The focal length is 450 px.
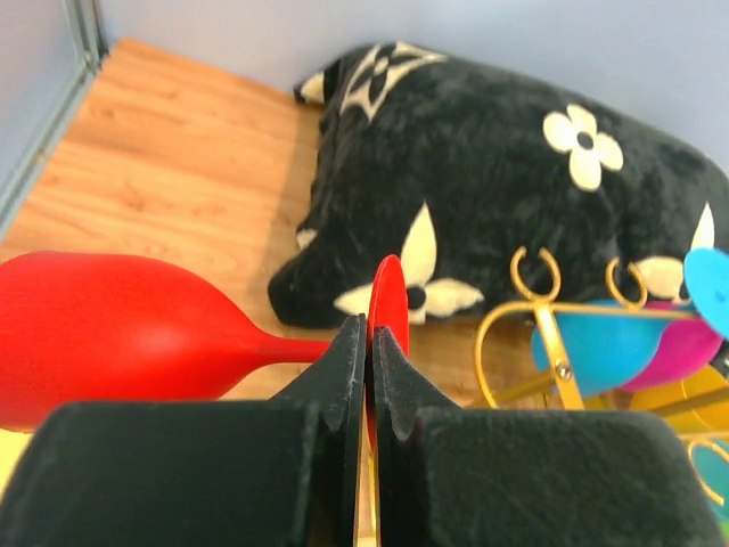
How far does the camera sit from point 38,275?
181 mm

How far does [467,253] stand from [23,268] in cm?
38.3

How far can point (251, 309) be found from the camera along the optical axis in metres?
0.538

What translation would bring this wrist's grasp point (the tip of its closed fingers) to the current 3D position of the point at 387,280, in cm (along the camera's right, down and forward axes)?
(0.7, -1.7, 1.1)

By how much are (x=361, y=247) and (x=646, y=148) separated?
37.7cm

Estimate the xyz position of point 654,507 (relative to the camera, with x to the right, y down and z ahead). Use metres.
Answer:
(0.019, 0.016, 0.030)

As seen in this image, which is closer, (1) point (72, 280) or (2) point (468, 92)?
(1) point (72, 280)

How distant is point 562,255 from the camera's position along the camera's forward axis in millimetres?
489

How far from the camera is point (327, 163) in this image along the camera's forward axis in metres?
0.558

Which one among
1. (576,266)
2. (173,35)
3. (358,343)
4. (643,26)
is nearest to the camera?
(358,343)

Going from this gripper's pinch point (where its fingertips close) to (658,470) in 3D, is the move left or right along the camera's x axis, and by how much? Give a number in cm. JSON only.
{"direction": "right", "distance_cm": 2.2}

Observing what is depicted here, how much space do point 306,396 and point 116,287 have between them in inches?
4.99

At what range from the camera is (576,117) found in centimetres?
51.0

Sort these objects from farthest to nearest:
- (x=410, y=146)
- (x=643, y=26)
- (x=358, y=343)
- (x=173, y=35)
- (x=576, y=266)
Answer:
(x=173, y=35) → (x=643, y=26) → (x=576, y=266) → (x=410, y=146) → (x=358, y=343)

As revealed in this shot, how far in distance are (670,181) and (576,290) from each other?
6.82 inches

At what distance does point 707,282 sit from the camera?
31.1 centimetres

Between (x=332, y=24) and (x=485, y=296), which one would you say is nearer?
(x=485, y=296)

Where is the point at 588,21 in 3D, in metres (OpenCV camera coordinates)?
(0.292, -0.345, 0.591)

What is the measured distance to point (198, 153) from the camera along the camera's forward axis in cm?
60.9

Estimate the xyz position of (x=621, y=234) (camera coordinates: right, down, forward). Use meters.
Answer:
(0.283, -0.049, 0.500)

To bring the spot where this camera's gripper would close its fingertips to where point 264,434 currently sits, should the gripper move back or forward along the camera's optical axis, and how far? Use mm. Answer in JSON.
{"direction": "back", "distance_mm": 116}

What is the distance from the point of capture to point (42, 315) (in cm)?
16.6

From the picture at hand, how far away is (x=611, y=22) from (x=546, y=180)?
0.300 metres

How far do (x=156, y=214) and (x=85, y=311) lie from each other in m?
0.424

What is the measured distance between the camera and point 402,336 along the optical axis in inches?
7.41

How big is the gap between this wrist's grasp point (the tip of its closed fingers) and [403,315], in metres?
0.039

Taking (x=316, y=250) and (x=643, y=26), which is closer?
(x=316, y=250)
